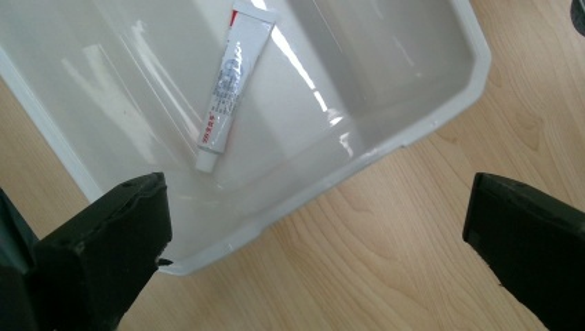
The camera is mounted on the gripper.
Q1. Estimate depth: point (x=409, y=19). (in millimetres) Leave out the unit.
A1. 246

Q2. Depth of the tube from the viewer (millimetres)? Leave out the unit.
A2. 243

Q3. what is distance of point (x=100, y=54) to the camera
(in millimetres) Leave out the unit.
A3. 235

